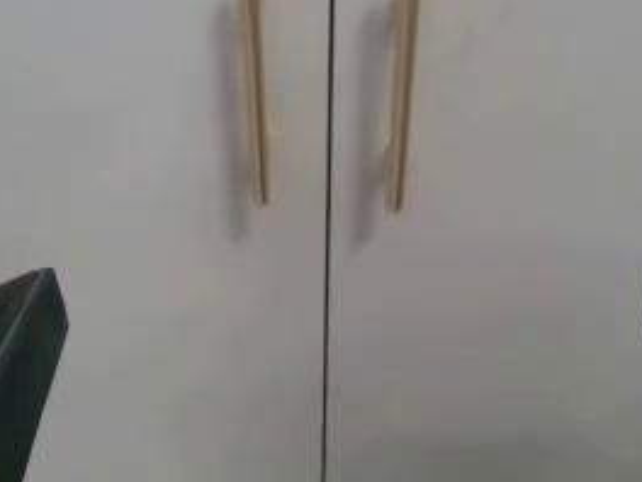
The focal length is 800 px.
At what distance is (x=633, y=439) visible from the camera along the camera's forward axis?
61.2 cm

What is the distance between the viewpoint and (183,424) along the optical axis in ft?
2.032

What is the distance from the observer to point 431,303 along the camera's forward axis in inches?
21.00

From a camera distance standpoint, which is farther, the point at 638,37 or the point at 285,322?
the point at 285,322

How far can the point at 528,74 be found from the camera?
436 mm

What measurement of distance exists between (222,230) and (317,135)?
9.1cm

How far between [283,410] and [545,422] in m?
0.202

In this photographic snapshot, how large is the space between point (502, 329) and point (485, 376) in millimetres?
46

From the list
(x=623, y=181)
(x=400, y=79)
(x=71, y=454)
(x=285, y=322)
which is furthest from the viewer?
(x=71, y=454)

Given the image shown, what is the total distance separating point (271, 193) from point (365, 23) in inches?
4.58

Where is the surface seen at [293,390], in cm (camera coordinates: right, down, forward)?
(-2.3, 11.3, 59.1)

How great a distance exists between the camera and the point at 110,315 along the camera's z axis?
552 millimetres

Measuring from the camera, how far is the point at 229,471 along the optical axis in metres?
0.652

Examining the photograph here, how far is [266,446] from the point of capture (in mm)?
630

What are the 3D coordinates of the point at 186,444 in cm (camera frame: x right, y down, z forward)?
(-11.2, 16.6, 63.4)

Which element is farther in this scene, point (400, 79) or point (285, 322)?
point (285, 322)

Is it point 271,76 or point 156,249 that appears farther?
point 156,249

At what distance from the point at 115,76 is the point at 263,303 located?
0.582 feet

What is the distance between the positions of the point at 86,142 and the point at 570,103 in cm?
27.4

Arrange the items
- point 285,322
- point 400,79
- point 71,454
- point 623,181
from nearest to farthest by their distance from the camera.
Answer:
1. point 400,79
2. point 623,181
3. point 285,322
4. point 71,454

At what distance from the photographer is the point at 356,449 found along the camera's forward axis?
62.8 cm

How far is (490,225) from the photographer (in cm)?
49.6

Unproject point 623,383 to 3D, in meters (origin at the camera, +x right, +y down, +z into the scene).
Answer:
(0.219, 0.104, 0.575)
